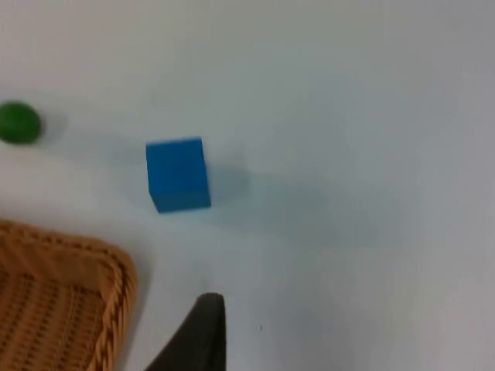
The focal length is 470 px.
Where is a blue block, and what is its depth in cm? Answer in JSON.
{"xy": [178, 174], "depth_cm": 39.7}
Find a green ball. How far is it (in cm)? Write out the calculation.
Pixel: (18, 123)
Edges: (21, 102), (21, 144)
Span in pixels = 144 − 102 = 42 px
Physical span ≈ 4.0 cm
Depth = focal length × physical span / span in pixels = 470 × 4.0 / 42 = 44.8 cm
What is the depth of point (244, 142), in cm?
46.6
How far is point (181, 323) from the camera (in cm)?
39.3
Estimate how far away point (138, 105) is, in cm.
48.5
